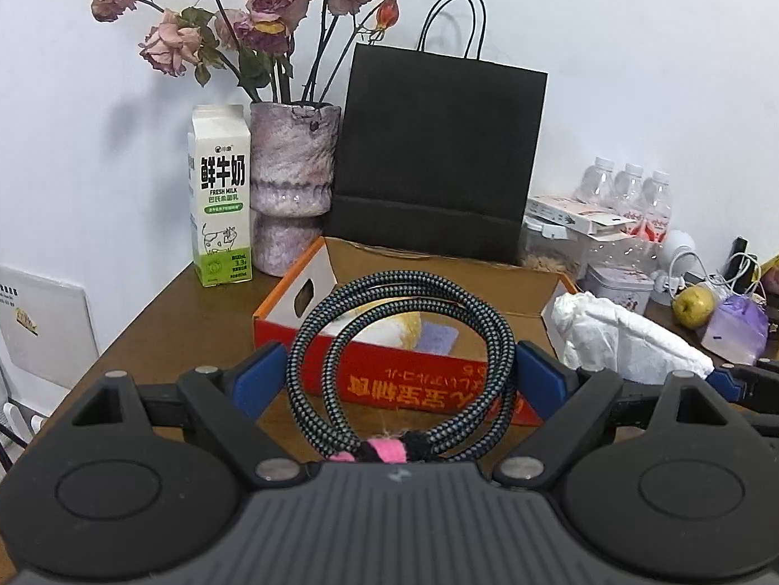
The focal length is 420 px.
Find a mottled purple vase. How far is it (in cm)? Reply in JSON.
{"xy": [292, 138], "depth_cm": 49.5}
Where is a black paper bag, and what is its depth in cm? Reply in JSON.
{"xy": [438, 136], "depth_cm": 51.4}
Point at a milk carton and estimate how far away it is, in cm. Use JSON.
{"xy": [218, 136], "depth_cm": 46.0}
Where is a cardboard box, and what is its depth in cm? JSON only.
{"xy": [376, 375], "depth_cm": 33.7}
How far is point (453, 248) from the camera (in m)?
0.556
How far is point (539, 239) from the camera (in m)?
0.563
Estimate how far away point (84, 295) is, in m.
0.706
